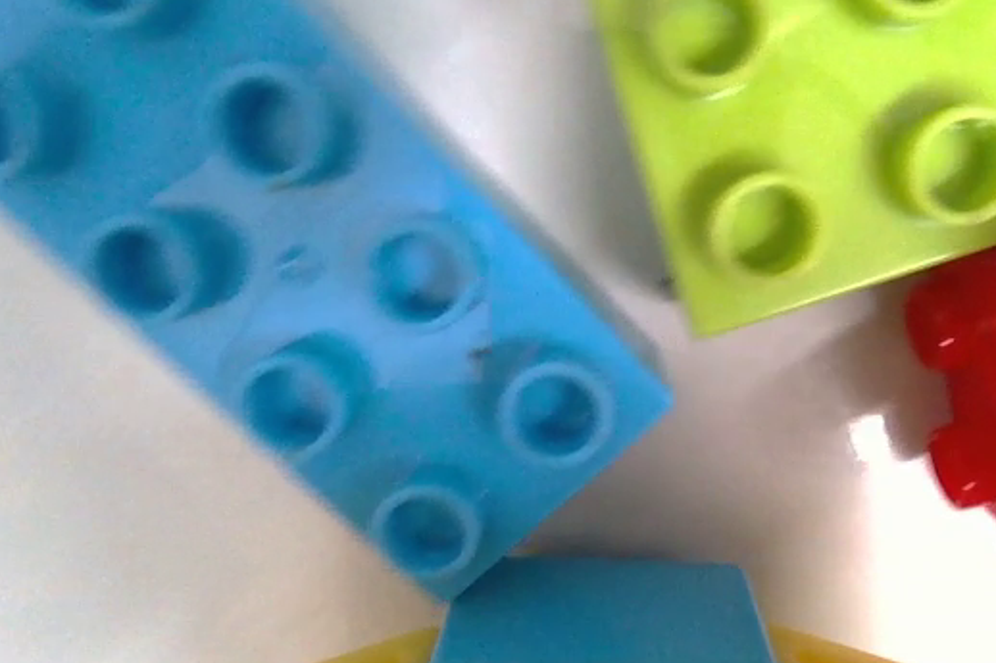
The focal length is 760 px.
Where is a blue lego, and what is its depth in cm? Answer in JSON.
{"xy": [193, 143], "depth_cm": 6.2}
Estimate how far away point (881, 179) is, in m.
0.06
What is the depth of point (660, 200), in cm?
6.3
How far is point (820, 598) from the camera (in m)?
0.09
